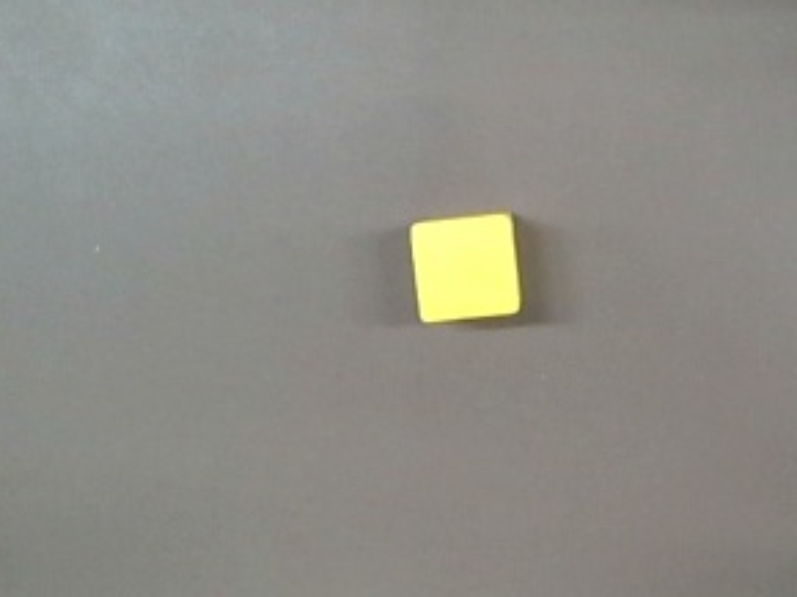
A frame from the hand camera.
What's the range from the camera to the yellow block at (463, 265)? It's 52cm away.
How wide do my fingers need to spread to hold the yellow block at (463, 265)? Looks like 5cm.
